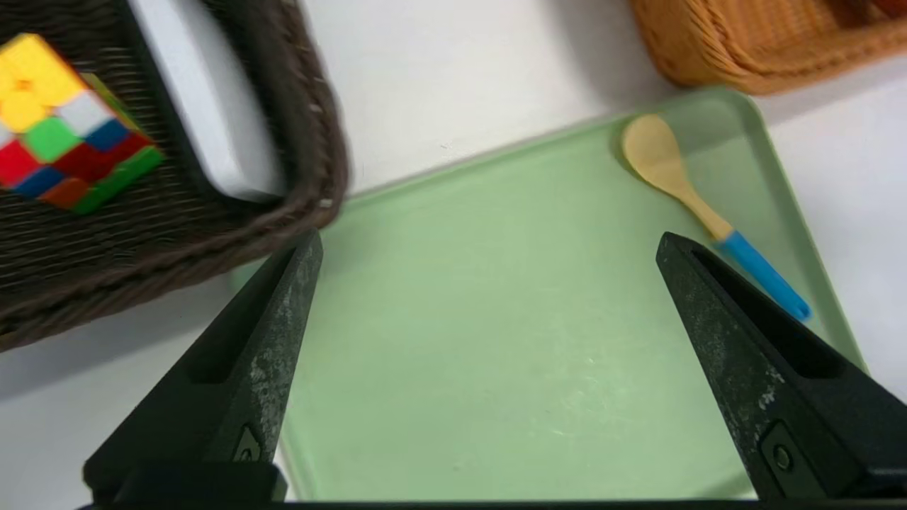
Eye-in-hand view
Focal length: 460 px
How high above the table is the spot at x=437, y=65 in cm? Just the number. 0
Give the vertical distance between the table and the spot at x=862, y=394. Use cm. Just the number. 23
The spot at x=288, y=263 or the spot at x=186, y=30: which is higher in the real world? spot at x=288, y=263
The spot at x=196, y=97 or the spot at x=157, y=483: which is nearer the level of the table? spot at x=196, y=97
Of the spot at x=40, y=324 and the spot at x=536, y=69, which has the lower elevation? spot at x=536, y=69
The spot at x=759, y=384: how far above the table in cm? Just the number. 22
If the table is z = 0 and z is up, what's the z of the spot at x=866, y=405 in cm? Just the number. 24
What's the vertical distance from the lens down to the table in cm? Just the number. 30
